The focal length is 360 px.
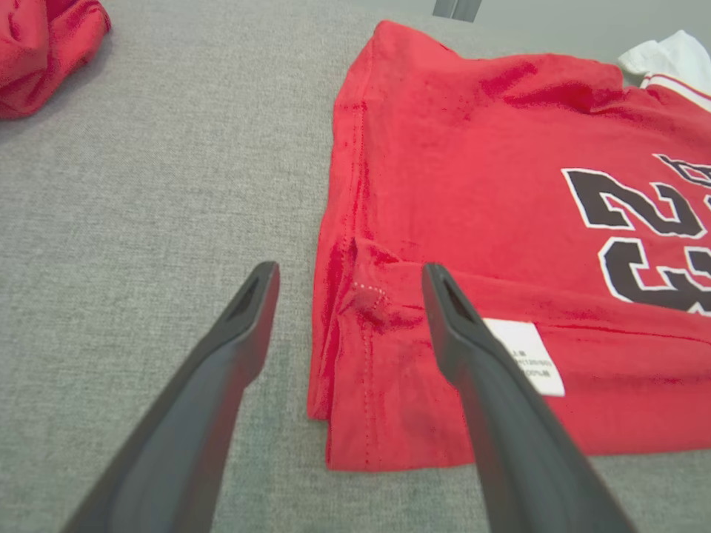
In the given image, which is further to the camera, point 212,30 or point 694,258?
point 212,30

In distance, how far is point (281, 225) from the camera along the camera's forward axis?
0.165 metres

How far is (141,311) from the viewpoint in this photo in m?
0.137

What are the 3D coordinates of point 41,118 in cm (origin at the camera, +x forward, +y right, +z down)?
(17.8, -16.8, -8.0)

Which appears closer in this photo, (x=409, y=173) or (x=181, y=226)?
(x=181, y=226)

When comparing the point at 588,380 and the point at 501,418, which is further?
the point at 588,380

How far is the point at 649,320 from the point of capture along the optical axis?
0.168 m

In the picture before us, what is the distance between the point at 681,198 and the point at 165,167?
0.968 feet

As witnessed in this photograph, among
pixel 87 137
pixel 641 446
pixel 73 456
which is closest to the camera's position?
pixel 73 456

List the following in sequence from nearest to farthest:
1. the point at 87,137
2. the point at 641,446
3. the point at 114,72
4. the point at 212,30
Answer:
1. the point at 641,446
2. the point at 87,137
3. the point at 114,72
4. the point at 212,30

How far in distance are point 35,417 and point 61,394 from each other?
1.0 centimetres

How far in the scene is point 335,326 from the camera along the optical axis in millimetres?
137

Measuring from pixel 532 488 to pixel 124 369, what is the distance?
0.432 feet

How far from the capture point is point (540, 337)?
0.507ft

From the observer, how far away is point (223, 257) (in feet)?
0.501

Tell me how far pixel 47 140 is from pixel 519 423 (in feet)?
0.763

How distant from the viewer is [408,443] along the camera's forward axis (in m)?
0.130

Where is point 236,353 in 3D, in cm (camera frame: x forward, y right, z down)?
(7.6, -2.5, 1.8)

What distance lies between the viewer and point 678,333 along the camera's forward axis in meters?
0.169

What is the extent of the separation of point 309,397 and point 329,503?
3.5cm

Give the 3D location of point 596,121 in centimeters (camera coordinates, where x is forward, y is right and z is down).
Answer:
(24.7, 16.5, -10.0)

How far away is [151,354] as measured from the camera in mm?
131

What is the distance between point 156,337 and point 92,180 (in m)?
0.089
